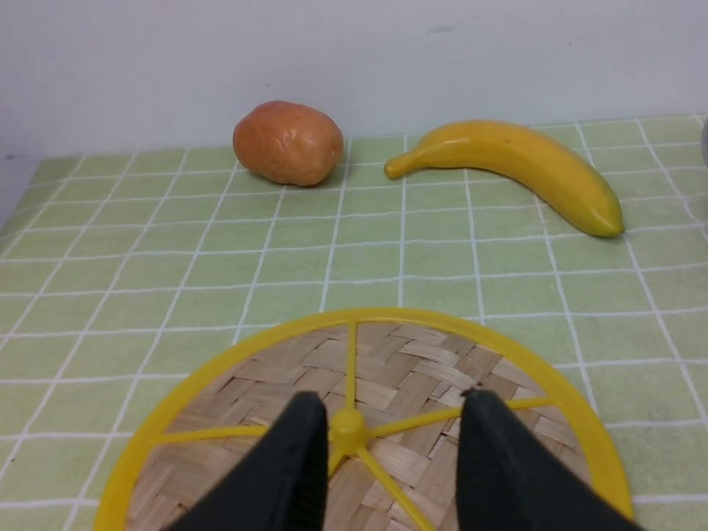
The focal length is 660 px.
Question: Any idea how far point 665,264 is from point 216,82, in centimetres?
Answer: ~31.9 cm.

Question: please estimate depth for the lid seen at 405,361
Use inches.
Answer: ~12.1 in.

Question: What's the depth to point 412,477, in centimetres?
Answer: ~25.8 cm.

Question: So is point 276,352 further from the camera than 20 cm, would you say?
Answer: Yes.

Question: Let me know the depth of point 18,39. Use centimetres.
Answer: ~46.0 cm.

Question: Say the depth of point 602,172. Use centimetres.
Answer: ~43.5 cm.

